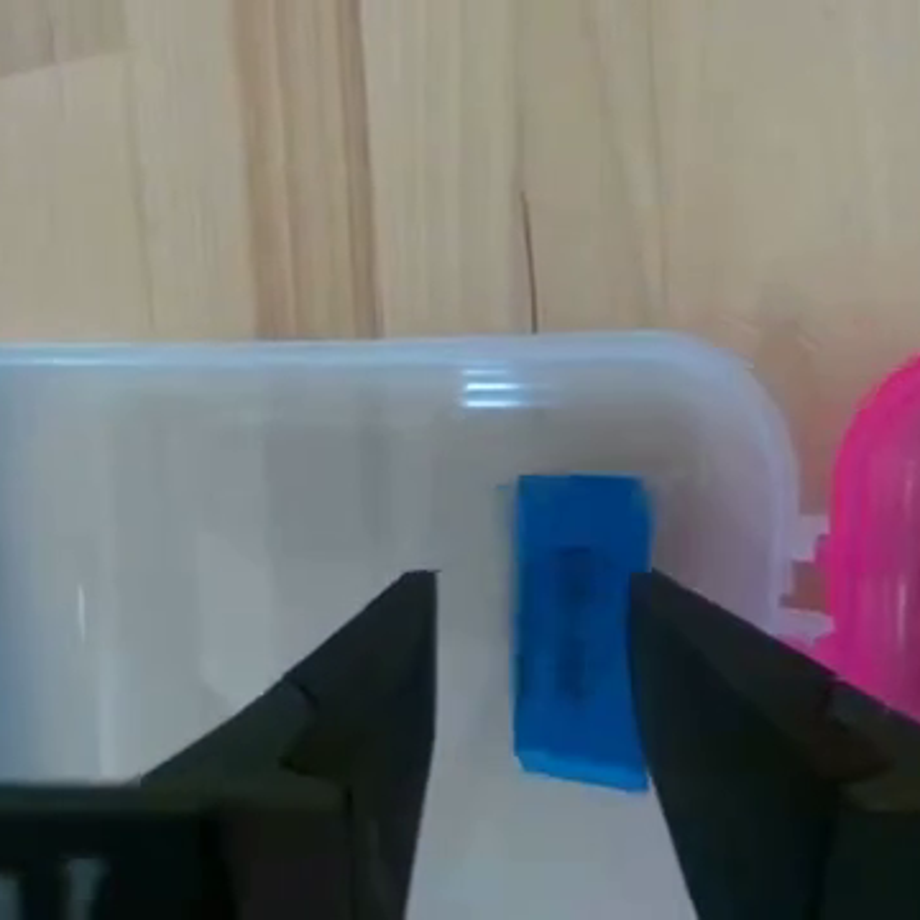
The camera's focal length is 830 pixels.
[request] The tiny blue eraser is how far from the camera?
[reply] 0.118 meters
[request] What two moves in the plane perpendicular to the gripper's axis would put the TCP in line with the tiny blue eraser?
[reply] Right by 0.006 meters, down by 0.009 meters
